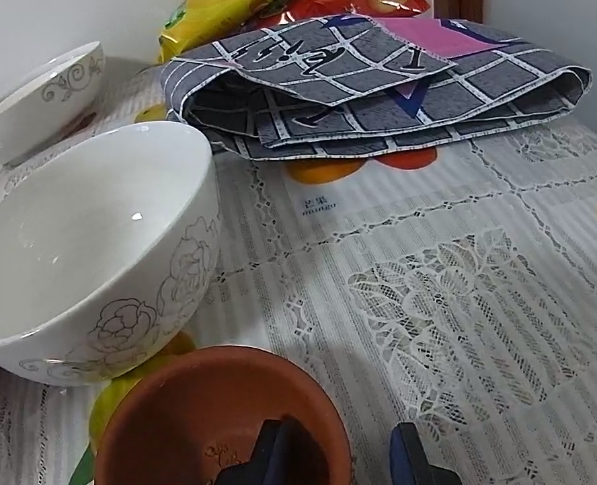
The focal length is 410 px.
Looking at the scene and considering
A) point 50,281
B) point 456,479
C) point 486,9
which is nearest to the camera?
point 456,479

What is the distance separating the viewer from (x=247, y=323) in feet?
0.530

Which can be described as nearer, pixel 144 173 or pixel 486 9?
pixel 144 173

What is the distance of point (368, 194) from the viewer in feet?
0.674

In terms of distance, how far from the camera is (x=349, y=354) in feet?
0.469

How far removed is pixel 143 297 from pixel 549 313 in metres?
0.146

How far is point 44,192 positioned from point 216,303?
10.7cm

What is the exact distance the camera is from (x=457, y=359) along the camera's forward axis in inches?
5.22

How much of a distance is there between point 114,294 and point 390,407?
0.093 metres

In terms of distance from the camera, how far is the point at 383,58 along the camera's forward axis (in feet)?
0.881

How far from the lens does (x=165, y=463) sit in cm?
10.7

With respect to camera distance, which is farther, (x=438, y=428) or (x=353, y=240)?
(x=353, y=240)

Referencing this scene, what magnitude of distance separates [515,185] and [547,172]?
0.029 metres

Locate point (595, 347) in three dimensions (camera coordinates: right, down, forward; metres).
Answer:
(0.112, 0.035, 0.124)

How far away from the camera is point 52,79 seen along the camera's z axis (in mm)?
315

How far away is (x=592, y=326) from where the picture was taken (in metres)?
0.130

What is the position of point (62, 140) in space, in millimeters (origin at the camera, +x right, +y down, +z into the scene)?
(-241, -116, 370)

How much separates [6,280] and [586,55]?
0.513m

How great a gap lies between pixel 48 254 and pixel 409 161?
192 mm

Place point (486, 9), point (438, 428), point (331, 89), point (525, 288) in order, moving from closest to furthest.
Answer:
1. point (438, 428)
2. point (525, 288)
3. point (331, 89)
4. point (486, 9)

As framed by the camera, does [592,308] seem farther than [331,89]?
No

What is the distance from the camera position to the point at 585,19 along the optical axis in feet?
1.028

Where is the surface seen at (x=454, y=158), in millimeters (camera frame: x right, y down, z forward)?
(85, -50, 218)
